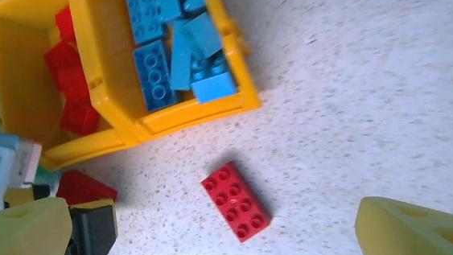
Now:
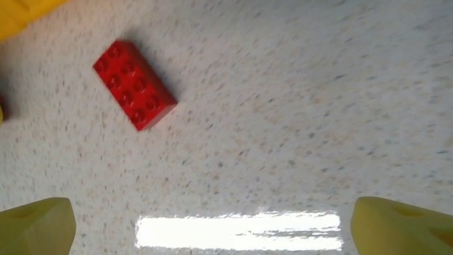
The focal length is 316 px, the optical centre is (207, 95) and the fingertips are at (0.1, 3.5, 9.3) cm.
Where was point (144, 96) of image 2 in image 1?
[249, 215]
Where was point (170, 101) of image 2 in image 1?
[269, 219]
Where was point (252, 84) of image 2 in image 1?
[340, 211]
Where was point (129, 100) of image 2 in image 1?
[235, 217]
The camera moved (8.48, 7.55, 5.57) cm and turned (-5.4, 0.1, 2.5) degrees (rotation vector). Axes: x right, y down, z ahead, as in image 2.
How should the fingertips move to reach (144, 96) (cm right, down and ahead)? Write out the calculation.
In image 1: (249, 215)
Lens distortion: small
Without the rotation = (249, 215) rotated by (5.4, -0.1, -2.5) degrees = (252, 180)
Parallax in x = 252 - 144 = 108 px
Pixels from centre = 252 - 207 = 45 px
Depth = (focal length * move right - pixels from centre * move ahead) / parallax = (316 * 8.48 - 45 * 5.57) / 108 = (2679.68 - 250.65) / 108 = 2429.03 / 108 = 22.5 cm
Right of the camera = (x - centre x) * depth / focal length = (144 - 207) * 22.5 / 316 = -4.5 cm
Down from the camera = (y - centre y) * depth / focal length = (96 - 95) * 22.5 / 316 = 0.1 cm
Offset = (right, down, depth) - fingertips = (-4.5, 0.1, 22.5) - (0.1, 3.5, 9.3) = (-4.6, -3.4, 13.2) cm
Is that point where the fingertips would close? no
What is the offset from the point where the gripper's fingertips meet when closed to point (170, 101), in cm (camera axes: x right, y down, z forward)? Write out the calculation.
In image 1: (269, 219)
Lens distortion: small
Without the rotation = (269, 219) rotated by (5.4, -0.1, -2.5) degrees = (271, 183)
Parallax in x = 271 - 170 = 101 px
Pixels from centre = 271 - 207 = 64 px
Depth = (focal length * move right - pixels from centre * move ahead) / parallax = (316 * 8.48 - 64 * 5.57) / 101 = (2679.68 - 356.48) / 101 = 2323.2 / 101 = 23.0 cm
Right of the camera = (x - centre x) * depth / focal length = (170 - 207) * 23.0 / 316 = -2.7 cm
Down from the camera = (y - centre y) * depth / focal length = (101 - 95) * 23.0 / 316 = 0.4 cm
Offset = (right, down, depth) - fingertips = (-2.7, 0.4, 23.0) - (0.1, 3.5, 9.3) = (-2.8, -3.1, 13.7) cm
Is that point where the fingertips would close? no
